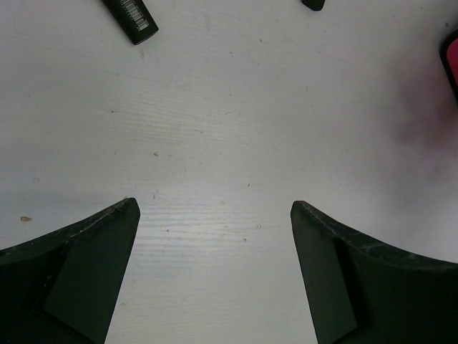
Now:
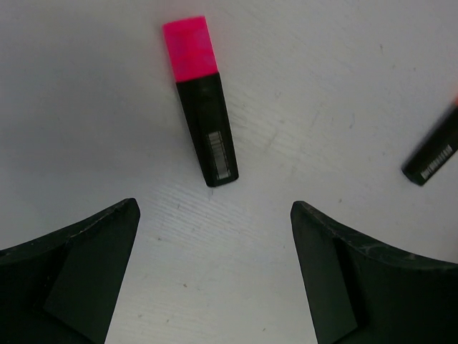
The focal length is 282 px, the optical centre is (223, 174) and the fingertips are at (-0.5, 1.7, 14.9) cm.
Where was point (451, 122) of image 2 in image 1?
out of view
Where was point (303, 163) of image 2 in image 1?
[211, 9]
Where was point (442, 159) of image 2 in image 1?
out of view
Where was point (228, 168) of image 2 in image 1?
[144, 18]
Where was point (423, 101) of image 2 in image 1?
out of view
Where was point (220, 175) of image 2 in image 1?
[139, 26]
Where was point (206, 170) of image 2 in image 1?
[126, 28]
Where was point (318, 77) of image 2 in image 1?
out of view
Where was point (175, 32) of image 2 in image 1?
out of view
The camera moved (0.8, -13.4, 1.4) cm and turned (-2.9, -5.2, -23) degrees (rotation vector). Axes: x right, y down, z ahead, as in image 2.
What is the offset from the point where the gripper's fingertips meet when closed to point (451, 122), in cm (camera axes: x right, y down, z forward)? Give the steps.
Same point in image 1: out of view, so can't triangulate
Depth by eye ≈ 23.1 cm
Right of the camera ≈ 18.9 cm
Down from the camera ≈ -4.4 cm
From the fingertips = (right, down, depth) - fingertips = (18.9, -4.4, 23.1) - (-0.5, 1.7, 14.9) = (19.4, -6.1, 8.2) cm
Between the fingers? no
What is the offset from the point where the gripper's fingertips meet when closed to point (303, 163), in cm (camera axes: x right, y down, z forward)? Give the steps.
Same point in image 1: (211, 9)
Lens distortion: small
With the camera's turn undone = (211, 9) rotated by (2.9, 5.2, 23) degrees = (307, 2)
Disparity in y = 2 - 163 = -161 px
Pixels from centre = 2 - 174 = -172 px
Depth = (focal length × move down - pixels from centre × move ahead) / disparity = (282 × (-13.4) - (-172) × 1.4) / (-161) = (-3778.8 - (-240.8)) / (-161) = -3538 / (-161) = 22.0 cm
Right of the camera = (x - centre x) × depth / focal length = (303 - 223) × 22.0 / 282 = 6.2 cm
Down from the camera = (y - centre y) × depth / focal length = (163 - 174) × 22.0 / 282 = -0.9 cm
From the fingertips = (right, down, depth) - fingertips = (6.2, -0.9, 22.0) - (-0.5, 1.7, 14.9) = (6.7, -2.6, 7.1) cm
Between the fingers? no
